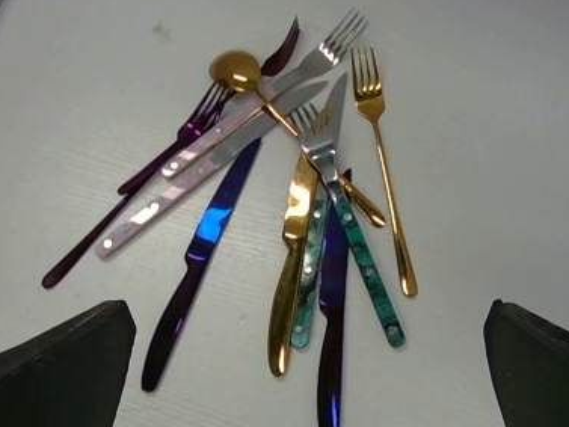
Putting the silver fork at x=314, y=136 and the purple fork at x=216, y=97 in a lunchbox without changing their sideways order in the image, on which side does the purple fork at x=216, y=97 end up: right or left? left
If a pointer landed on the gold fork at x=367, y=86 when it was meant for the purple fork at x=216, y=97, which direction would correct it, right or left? left
